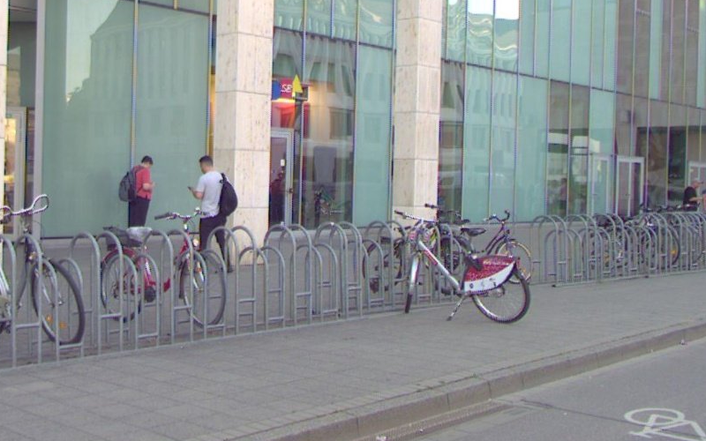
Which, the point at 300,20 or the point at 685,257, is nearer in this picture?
the point at 685,257

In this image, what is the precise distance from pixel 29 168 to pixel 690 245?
11.8m

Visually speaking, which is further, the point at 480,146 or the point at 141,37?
the point at 480,146

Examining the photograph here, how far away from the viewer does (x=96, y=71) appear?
1558cm

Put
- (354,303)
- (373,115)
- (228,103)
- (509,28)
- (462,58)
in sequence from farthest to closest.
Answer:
(509,28) → (462,58) → (373,115) → (228,103) → (354,303)

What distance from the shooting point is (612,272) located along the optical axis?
15251 mm

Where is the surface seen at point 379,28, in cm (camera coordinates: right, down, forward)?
(59, -461, 2243)

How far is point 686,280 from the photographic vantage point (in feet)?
46.9

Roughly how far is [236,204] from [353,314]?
3776mm

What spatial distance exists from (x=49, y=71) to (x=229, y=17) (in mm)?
3469

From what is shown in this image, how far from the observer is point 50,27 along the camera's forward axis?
1473 cm

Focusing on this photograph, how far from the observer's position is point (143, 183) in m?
15.6

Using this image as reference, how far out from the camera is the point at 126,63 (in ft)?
52.9

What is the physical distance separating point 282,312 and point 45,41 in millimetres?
8577

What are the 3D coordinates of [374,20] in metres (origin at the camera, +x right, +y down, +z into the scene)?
(0.46, -4.78, 22.26)

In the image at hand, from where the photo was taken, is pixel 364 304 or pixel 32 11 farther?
pixel 32 11

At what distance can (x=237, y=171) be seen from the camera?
554 inches

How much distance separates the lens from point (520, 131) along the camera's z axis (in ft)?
93.0

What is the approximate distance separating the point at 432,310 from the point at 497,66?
1795 cm

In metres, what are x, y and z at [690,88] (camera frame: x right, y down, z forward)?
(15.12, -5.99, 45.21)

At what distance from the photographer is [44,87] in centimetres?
1470

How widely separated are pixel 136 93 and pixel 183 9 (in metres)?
2.13

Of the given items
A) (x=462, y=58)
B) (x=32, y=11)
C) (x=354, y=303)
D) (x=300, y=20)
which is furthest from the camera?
(x=462, y=58)
